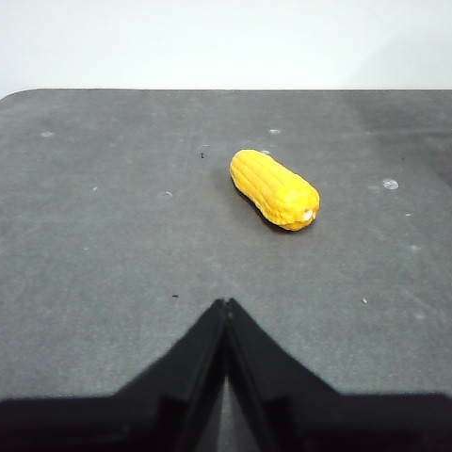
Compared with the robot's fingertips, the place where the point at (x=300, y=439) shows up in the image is lower.
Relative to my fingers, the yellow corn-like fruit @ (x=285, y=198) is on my right.
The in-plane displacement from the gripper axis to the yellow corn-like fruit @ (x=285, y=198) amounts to 5.0 centimetres to the right and 3.2 centimetres down.
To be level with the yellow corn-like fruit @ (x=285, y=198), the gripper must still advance 23.8 centimetres.
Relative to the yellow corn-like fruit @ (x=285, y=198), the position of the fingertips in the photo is lower.
